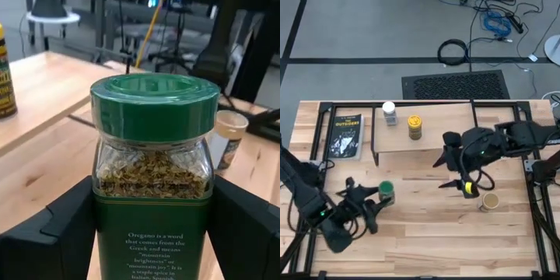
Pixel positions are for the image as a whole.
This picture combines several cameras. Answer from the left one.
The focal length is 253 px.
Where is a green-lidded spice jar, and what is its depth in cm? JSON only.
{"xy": [153, 147], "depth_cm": 7.5}
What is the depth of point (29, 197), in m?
0.407
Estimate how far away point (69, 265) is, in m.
0.067
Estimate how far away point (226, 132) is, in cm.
43.2
